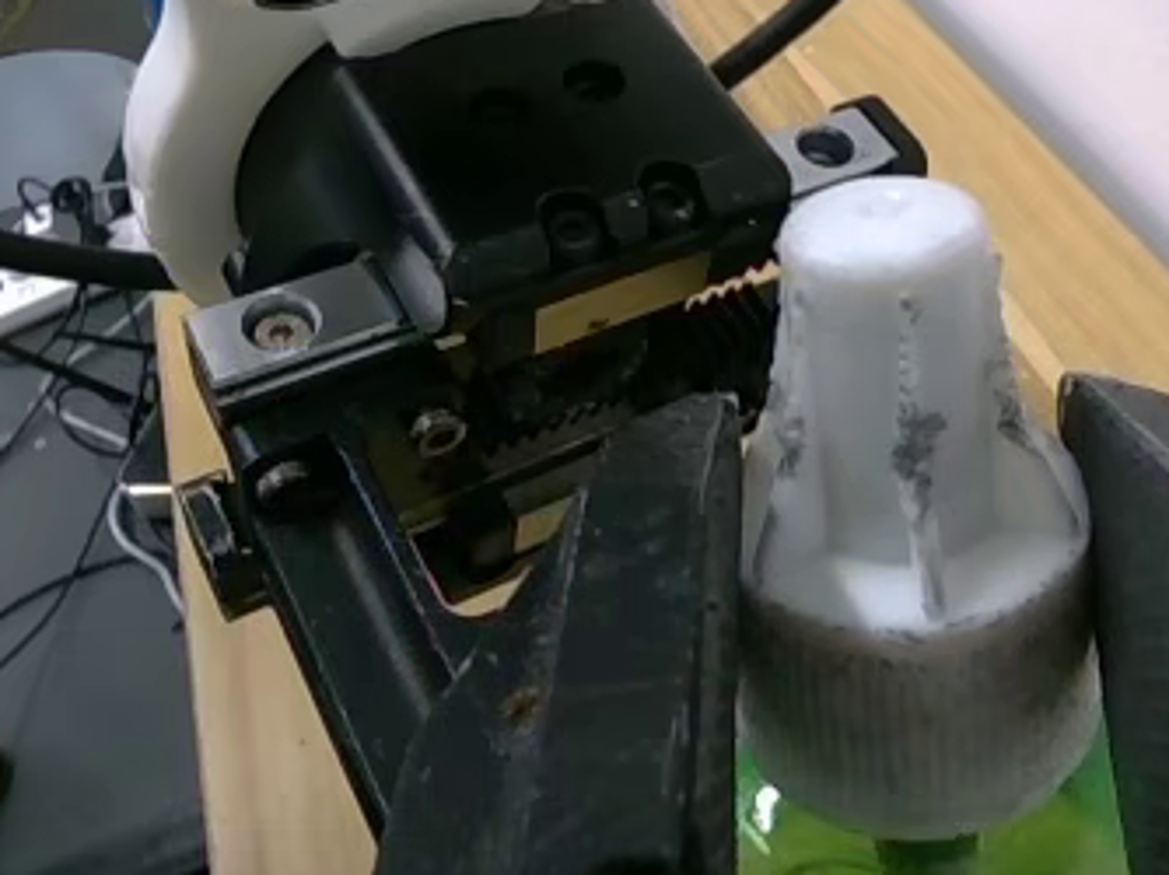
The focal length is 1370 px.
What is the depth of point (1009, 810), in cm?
9.2
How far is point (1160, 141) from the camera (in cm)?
39.3
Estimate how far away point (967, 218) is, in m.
0.086
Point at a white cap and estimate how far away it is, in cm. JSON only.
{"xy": [915, 589], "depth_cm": 8.6}
